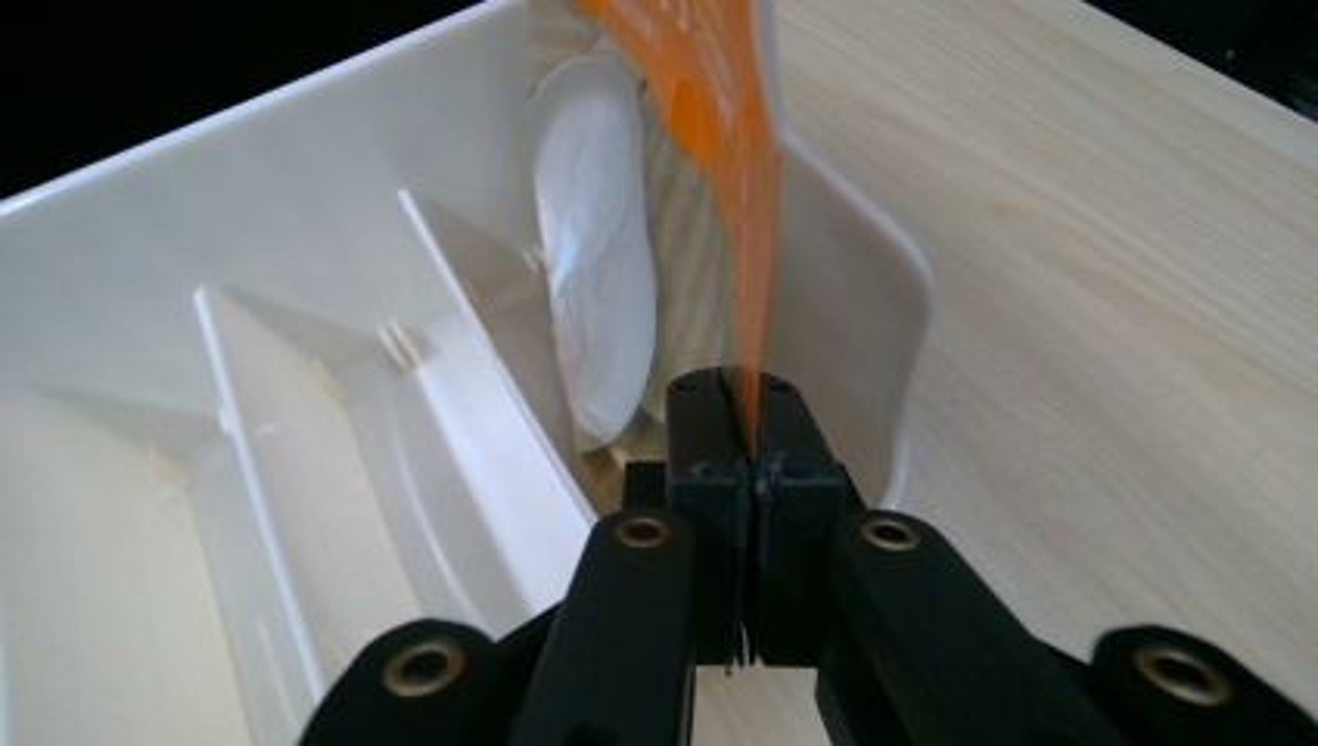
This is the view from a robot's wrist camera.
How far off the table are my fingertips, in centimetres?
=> roughly 8.2 cm
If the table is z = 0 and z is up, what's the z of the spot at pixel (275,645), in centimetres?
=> roughly 0.0 cm
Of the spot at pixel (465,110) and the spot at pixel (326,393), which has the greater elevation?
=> the spot at pixel (465,110)
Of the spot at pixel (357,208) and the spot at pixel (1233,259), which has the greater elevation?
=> the spot at pixel (357,208)
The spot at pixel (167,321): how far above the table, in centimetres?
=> roughly 5.5 cm
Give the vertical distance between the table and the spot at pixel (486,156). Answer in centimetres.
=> roughly 6.3 cm
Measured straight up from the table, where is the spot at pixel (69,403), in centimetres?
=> roughly 4.7 cm
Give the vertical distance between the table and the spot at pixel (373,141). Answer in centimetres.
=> roughly 7.9 cm
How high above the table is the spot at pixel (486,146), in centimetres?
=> roughly 6.5 cm
